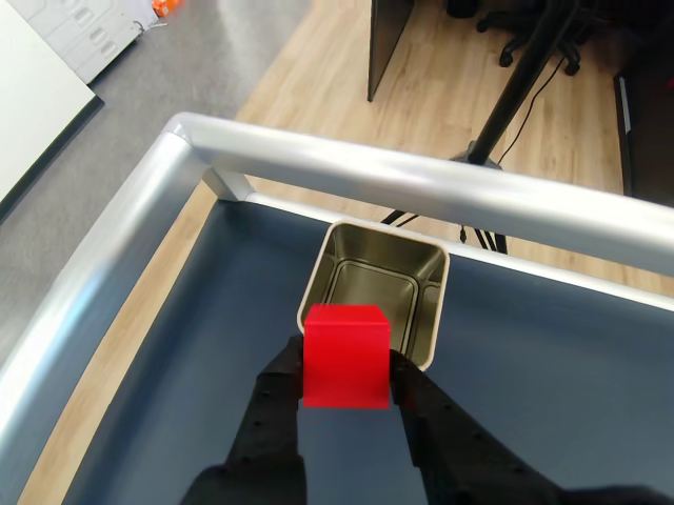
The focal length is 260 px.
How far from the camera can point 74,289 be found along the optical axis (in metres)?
0.138

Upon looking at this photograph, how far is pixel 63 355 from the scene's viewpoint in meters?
0.138

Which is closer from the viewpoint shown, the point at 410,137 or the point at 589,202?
the point at 589,202

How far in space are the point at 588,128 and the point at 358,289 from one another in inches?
47.79

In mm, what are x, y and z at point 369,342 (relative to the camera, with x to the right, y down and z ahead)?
(17, 39, 112)

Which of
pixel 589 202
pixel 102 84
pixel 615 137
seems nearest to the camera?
pixel 589 202

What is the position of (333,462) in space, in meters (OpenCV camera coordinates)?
(0.003, 0.154, 0.191)

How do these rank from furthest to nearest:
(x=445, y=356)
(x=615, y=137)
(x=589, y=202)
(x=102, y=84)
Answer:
(x=102, y=84)
(x=615, y=137)
(x=445, y=356)
(x=589, y=202)

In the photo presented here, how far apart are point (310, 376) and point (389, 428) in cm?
11.9

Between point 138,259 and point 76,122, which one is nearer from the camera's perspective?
point 138,259

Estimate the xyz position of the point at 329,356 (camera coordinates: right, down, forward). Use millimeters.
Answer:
(0, 46, 114)

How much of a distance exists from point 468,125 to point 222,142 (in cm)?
103.2

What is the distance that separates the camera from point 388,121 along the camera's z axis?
3.126 ft

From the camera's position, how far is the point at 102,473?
0.202m

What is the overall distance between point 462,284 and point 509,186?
0.085 m

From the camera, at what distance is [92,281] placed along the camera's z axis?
0.141m

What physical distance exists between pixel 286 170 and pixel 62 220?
1.391 meters

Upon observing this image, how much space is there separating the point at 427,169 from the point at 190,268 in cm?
20.0

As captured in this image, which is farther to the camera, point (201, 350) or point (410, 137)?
point (410, 137)

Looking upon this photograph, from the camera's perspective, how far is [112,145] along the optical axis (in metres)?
1.137

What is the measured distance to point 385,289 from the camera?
0.673 ft

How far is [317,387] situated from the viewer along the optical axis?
0.378ft

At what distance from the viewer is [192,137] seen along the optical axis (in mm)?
168
